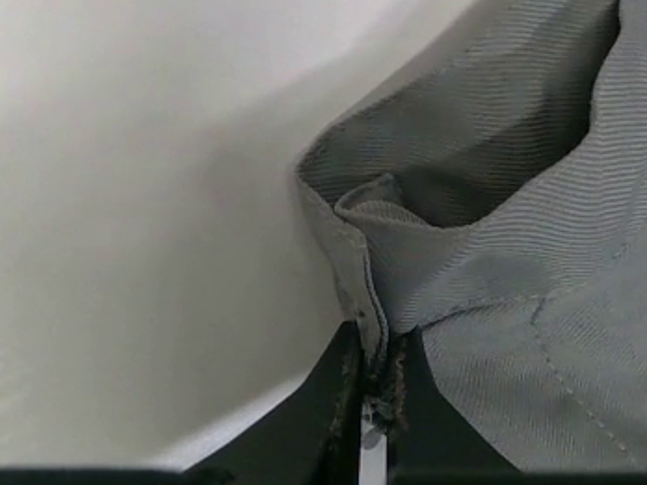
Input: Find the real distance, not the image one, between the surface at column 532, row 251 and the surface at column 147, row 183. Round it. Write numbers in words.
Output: seven centimetres
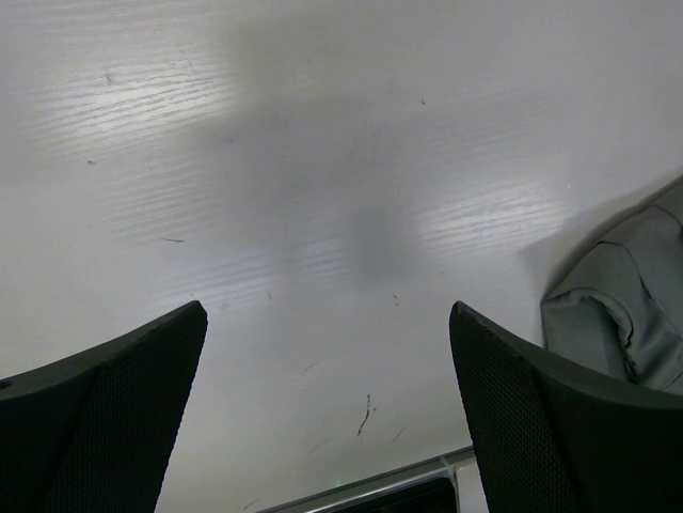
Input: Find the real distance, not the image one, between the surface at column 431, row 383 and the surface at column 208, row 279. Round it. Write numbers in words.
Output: nineteen centimetres
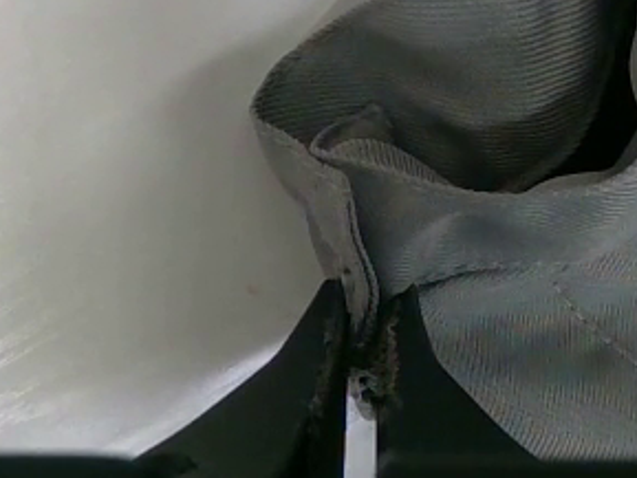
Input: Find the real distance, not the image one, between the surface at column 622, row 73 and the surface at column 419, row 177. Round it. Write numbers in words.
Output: five centimetres
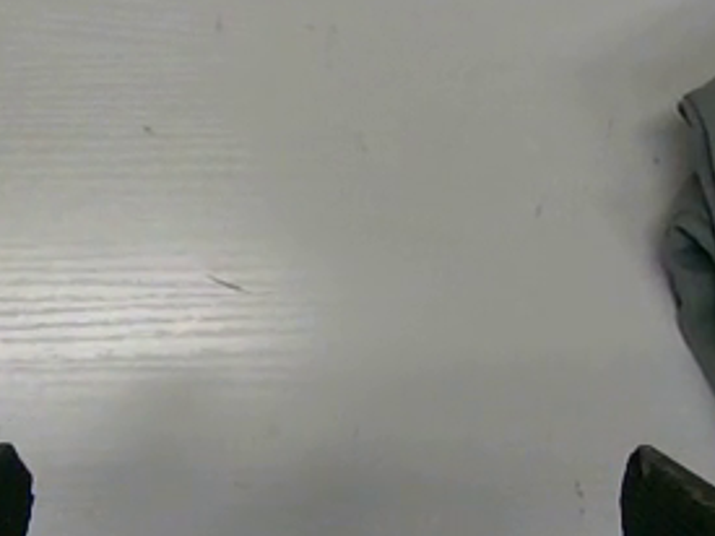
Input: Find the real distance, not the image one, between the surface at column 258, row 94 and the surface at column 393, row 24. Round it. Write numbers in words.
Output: six centimetres
